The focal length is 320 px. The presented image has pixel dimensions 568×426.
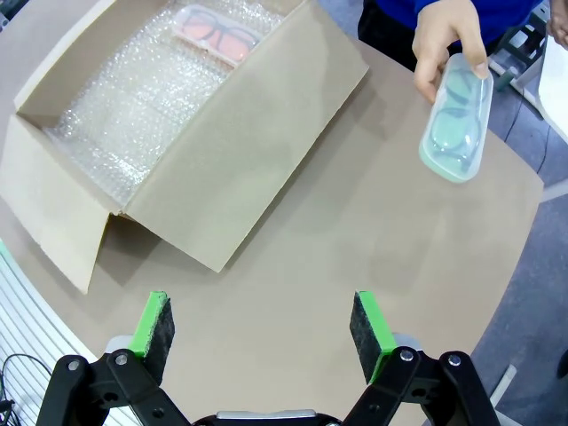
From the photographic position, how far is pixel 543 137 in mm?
1348

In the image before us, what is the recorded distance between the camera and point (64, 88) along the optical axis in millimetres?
363

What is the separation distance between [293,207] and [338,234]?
64mm

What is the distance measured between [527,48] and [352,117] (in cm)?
183.8

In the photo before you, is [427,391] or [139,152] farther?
[139,152]

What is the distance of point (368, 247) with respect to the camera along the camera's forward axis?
1.239 ft

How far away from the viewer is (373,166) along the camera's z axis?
39.5 centimetres

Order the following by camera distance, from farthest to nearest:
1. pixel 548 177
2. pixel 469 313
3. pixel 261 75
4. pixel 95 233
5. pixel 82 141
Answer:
pixel 548 177 > pixel 82 141 > pixel 469 313 > pixel 261 75 > pixel 95 233

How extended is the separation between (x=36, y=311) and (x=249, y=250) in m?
0.358

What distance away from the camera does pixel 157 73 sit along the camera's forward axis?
41.1 centimetres

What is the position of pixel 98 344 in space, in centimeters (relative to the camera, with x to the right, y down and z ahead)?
(-24.9, 16.9, 35.7)

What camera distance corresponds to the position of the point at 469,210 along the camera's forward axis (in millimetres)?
385

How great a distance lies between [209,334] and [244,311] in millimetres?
53

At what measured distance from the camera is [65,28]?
461 millimetres

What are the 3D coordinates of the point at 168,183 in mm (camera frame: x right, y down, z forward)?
(-117, -36, 305)

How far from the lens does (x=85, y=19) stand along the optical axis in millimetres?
357

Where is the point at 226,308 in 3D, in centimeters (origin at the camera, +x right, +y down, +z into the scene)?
(-6.9, 10.6, 36.6)

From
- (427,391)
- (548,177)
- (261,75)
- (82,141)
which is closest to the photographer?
(427,391)

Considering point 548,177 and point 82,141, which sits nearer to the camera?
point 82,141

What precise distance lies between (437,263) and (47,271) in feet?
1.777

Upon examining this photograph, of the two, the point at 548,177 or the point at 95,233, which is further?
the point at 548,177

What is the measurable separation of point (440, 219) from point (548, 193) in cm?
64.0

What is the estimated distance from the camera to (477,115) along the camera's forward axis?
252 millimetres
